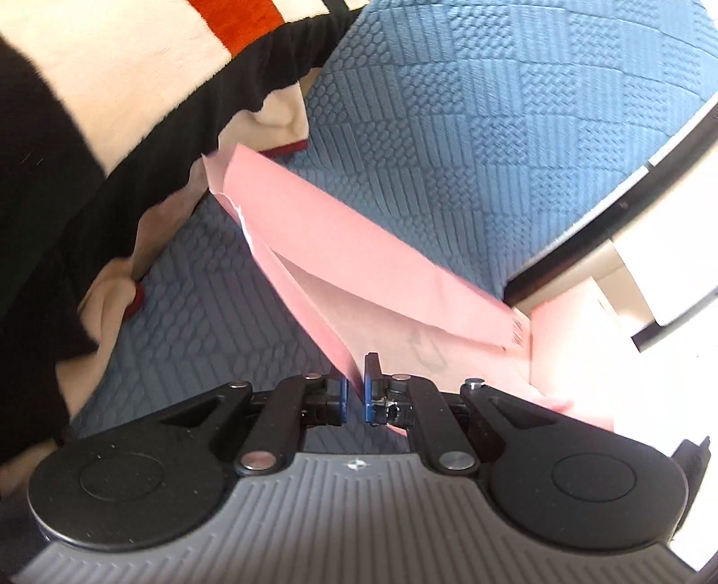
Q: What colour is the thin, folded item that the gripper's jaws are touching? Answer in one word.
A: Pink
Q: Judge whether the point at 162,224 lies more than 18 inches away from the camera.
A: nope
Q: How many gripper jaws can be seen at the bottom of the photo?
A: Two jaws
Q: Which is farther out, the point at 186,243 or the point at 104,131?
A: the point at 186,243
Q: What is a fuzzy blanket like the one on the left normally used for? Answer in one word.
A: Warmth
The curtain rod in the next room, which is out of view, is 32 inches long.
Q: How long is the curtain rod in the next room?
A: 32 inches
